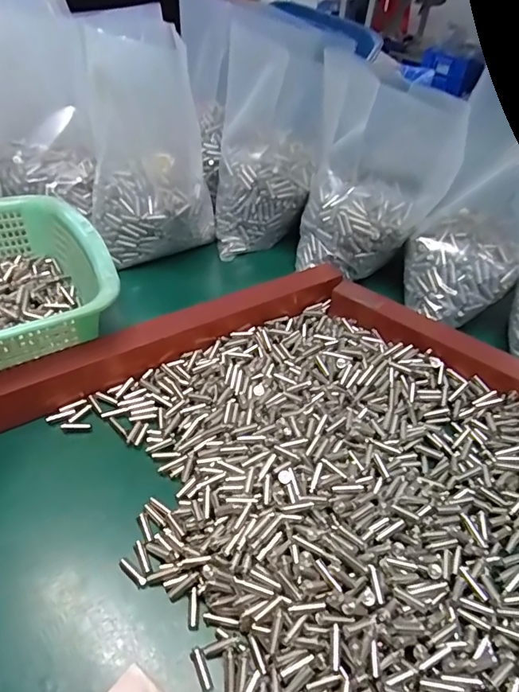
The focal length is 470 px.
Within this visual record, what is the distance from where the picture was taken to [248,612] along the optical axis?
0.260 meters

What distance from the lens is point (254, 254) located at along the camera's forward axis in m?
0.567

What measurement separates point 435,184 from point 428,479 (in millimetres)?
264

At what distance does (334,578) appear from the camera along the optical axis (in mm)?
269

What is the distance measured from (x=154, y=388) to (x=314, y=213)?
0.253 metres

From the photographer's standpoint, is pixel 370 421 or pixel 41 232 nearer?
pixel 370 421

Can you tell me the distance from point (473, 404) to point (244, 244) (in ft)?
1.004

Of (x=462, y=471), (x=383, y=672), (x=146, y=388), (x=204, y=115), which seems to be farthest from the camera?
(x=204, y=115)

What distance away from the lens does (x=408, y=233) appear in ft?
1.531

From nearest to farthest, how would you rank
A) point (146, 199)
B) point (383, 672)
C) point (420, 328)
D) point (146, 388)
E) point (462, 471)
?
point (383, 672)
point (462, 471)
point (146, 388)
point (420, 328)
point (146, 199)

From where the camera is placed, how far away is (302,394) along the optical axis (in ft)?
1.248

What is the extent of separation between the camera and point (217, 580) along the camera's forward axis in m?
0.272

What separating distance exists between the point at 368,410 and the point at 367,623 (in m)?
0.165

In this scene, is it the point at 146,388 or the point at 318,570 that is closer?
the point at 318,570

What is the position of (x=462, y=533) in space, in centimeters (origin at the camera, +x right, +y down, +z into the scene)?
(13.2, 12.3, 30.7)

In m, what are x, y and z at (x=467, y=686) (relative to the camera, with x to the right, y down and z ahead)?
(0.107, 0.176, 0.242)

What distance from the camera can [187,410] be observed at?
14.76 inches

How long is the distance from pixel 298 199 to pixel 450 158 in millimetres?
167

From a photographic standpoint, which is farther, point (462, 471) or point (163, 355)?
point (163, 355)

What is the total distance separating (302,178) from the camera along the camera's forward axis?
524 mm

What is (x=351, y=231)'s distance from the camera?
18.71 inches

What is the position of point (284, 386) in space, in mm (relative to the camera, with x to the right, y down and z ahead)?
(21, 34, 387)

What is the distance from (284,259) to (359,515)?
34.7 centimetres
